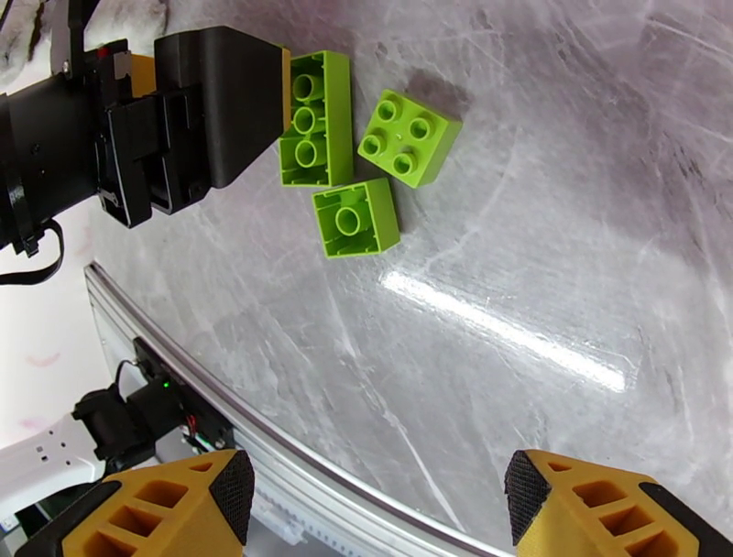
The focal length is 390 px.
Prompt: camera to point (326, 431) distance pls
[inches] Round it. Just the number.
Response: 11

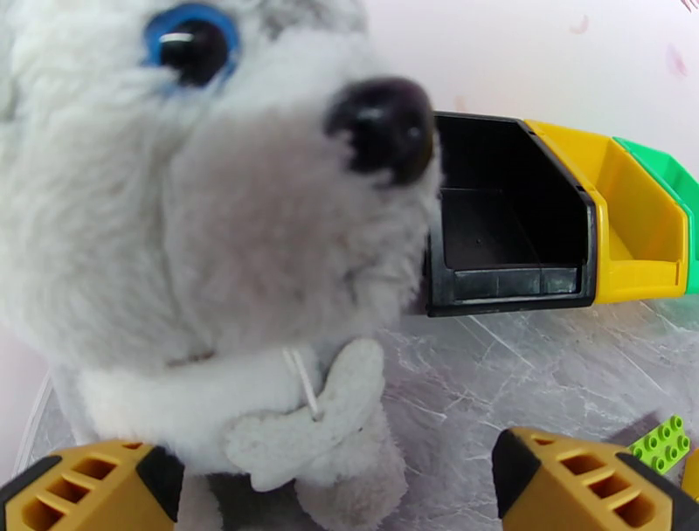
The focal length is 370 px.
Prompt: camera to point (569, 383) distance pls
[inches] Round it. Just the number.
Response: 7

